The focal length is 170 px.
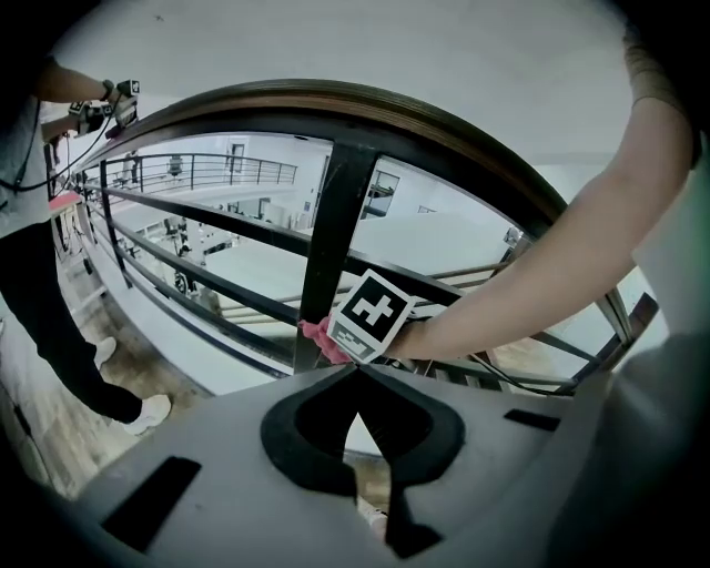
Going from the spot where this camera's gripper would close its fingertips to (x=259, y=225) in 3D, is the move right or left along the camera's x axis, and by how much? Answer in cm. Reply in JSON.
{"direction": "left", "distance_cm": 18.8}

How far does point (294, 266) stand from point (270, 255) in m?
0.389

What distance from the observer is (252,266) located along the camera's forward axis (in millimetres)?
2261

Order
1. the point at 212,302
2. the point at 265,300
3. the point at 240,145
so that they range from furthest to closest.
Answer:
the point at 240,145 > the point at 212,302 > the point at 265,300

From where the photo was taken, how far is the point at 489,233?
61.80 inches

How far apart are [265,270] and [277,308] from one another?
2.223 metres

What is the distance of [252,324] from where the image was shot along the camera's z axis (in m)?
2.849

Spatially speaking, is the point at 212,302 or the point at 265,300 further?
the point at 212,302

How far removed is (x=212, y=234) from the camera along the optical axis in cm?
436.4

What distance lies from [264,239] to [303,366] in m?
0.372

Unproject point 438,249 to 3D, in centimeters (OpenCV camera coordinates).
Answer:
(90.0, -39.0, 175.0)

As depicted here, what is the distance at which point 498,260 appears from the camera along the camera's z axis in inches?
65.54

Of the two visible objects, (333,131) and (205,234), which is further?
(205,234)

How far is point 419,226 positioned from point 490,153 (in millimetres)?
1670

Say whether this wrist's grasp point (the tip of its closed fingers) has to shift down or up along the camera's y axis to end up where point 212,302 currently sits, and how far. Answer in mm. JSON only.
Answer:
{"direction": "down", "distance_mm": 323}

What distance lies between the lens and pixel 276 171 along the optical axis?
221.28 inches

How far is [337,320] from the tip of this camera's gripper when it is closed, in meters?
0.074

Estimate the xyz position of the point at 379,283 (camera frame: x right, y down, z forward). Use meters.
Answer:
(0.024, -0.001, 0.185)

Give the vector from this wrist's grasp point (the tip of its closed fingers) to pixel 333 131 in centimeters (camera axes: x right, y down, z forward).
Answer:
(-4.1, -25.7, 6.8)

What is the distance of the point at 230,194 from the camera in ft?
12.752

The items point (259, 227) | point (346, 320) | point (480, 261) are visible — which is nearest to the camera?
point (346, 320)

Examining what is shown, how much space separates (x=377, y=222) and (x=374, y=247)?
0.287 metres

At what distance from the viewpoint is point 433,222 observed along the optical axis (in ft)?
5.388

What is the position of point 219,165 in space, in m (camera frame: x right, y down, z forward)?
(-4.043, -3.455, 3.462)

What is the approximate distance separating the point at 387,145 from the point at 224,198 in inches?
226.04

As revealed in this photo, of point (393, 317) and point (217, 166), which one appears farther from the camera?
point (217, 166)

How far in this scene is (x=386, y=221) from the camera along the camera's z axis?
1.726m
